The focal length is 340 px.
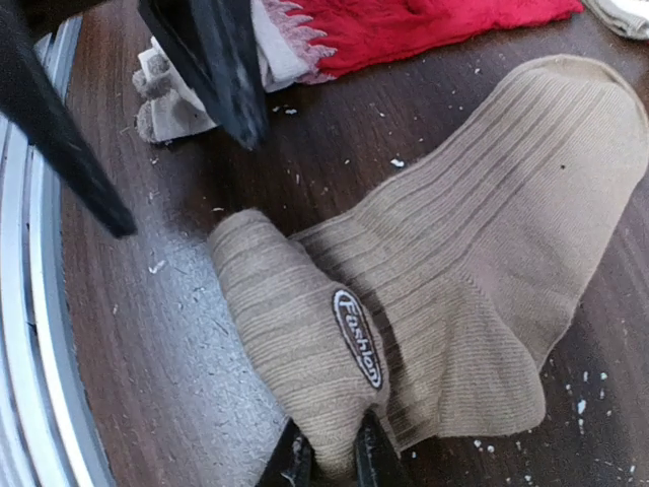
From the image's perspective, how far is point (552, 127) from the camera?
0.408ft

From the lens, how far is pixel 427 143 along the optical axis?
0.427 feet

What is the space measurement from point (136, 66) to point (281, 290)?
0.549 ft

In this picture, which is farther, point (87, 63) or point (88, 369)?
point (87, 63)

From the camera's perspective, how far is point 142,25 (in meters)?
0.171

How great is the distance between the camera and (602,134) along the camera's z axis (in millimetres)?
119

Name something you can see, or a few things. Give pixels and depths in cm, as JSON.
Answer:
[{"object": "light tan sock", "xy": [487, 255], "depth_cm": 11.4}]

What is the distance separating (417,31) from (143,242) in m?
0.156

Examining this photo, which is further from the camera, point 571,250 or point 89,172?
point 571,250

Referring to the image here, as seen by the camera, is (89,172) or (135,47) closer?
(89,172)

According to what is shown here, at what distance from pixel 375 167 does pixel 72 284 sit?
140 millimetres

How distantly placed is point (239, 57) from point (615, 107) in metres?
0.169

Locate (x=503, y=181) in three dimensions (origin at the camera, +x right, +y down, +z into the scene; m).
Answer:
(0.068, -0.023, 0.122)

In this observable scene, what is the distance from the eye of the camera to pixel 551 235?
0.373 ft

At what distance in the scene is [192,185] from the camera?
13.2 centimetres

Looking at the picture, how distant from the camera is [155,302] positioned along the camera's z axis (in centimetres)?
11.9

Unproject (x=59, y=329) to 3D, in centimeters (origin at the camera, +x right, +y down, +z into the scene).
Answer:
(-12.1, 3.9, 11.8)

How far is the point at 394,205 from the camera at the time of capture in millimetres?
122
